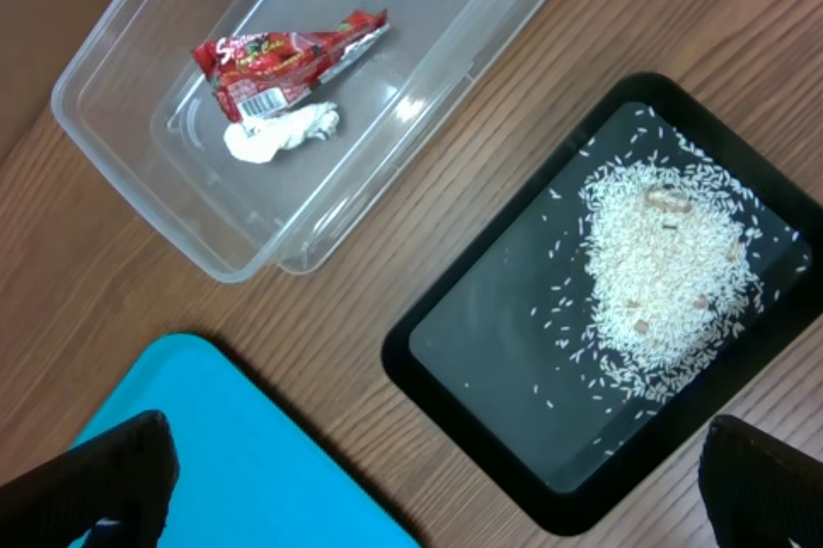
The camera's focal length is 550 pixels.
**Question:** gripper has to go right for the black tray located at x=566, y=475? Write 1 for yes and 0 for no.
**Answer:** 1

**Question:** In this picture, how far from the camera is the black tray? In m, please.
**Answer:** About 0.407 metres from the camera.

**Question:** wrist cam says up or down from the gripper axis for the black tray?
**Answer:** That's a move down.

